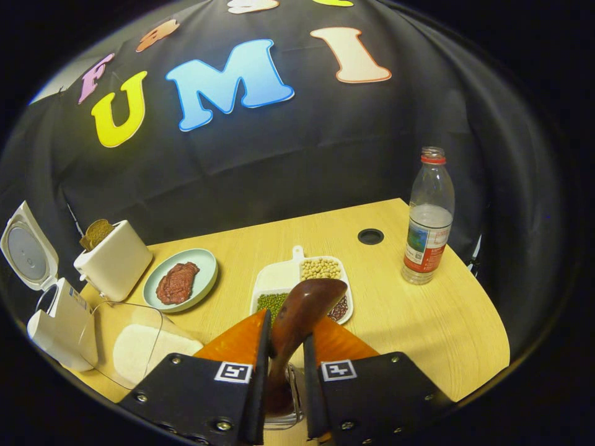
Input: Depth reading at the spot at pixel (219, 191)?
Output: Approx. 22.6 inches
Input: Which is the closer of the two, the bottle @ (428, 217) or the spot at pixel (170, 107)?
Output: The bottle @ (428, 217)
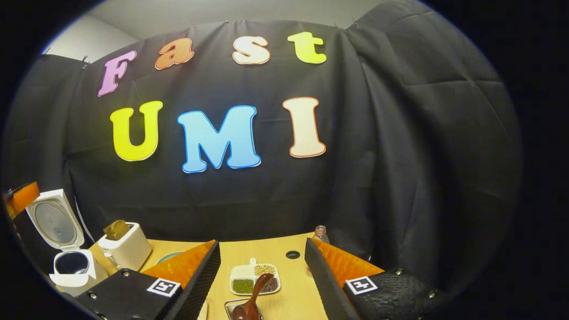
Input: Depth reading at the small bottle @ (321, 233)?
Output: Approx. 16.9 inches
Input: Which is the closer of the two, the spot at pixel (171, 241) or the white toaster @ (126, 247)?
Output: The white toaster @ (126, 247)
